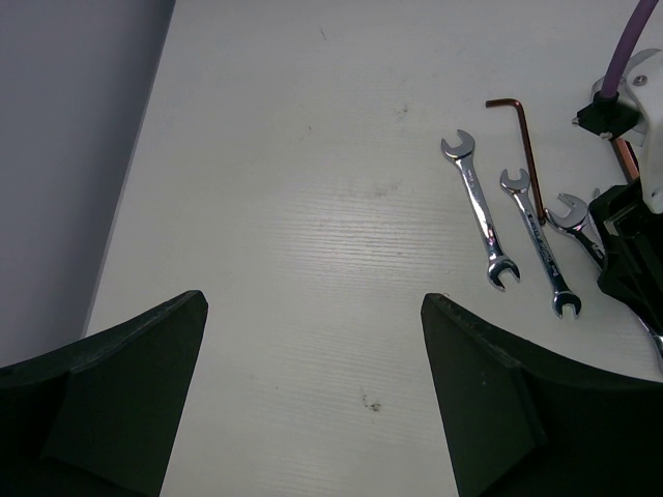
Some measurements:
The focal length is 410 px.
Question: I want to add a text label beside the wrenches at pixel (479, 207) on its side away from the gripper. Should it go to the right or left of the wrenches at pixel (479, 207)?
Answer: right

Question: If a marble started at the wrenches at pixel (479, 207) and rolled straight toward the left edge of the photo, would it cross the photo's centre line?
Answer: yes

Question: Which way should the hex key at pixel (528, 145) slide to get closer to the centre of the photo, right or left?
Answer: left

